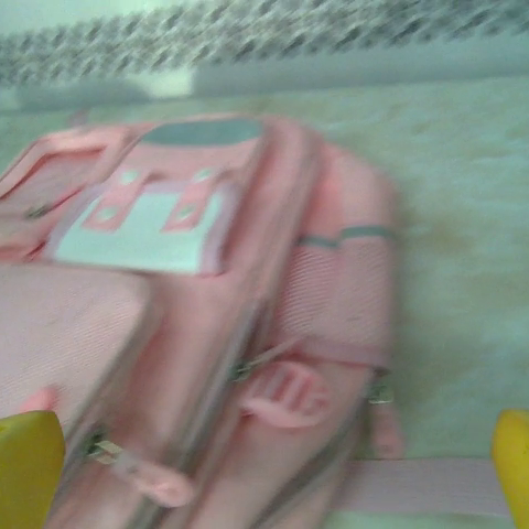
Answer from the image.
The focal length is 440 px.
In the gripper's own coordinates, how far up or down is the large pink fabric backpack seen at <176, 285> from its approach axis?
Down 1.4 inches
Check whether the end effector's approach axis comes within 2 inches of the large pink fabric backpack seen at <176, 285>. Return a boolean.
False
